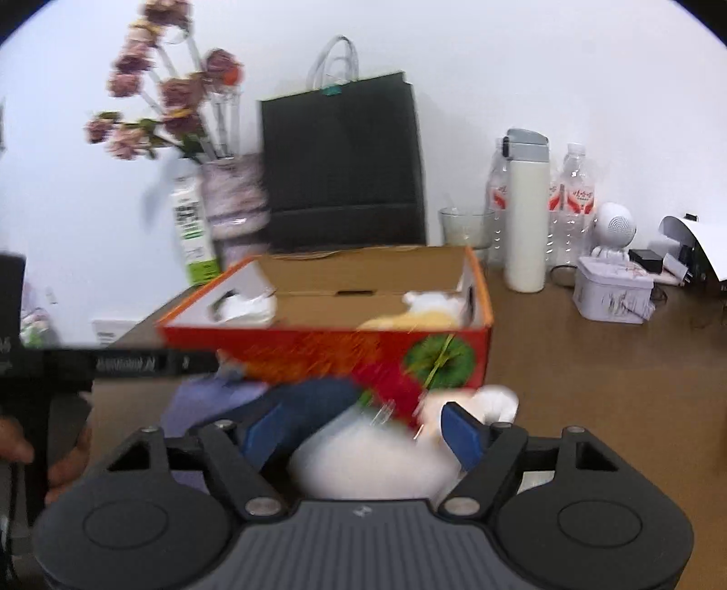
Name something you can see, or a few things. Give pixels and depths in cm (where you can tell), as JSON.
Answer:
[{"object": "white tin", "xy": [611, 293], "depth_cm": 33.7}, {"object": "glass", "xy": [466, 227]}, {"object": "white thermos", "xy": [525, 213], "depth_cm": 39.7}, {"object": "red flower", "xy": [390, 390], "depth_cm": 20.6}, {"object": "black paper bag", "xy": [341, 159], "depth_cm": 46.1}]

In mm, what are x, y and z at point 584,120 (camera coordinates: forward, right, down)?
(405, 370, -349)

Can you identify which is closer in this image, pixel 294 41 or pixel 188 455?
pixel 188 455

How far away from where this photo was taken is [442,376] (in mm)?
259

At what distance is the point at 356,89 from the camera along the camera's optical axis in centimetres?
40.4

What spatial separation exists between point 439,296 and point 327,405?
7.22 inches

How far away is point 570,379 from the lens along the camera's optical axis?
0.901 ft

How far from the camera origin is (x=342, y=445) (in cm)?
19.3

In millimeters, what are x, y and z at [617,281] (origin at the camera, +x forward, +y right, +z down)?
(328, 309, -54)

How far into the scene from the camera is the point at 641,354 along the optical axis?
0.28 m

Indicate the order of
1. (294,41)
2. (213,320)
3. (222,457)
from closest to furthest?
(222,457) → (213,320) → (294,41)

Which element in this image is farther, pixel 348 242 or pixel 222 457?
pixel 348 242

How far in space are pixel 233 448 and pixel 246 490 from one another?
0.02 m

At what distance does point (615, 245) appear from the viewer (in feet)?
1.46

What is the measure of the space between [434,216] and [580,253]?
26.9cm

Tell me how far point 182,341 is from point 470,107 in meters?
0.54

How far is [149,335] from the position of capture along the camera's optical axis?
0.46 metres

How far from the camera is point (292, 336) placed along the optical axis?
0.28 meters
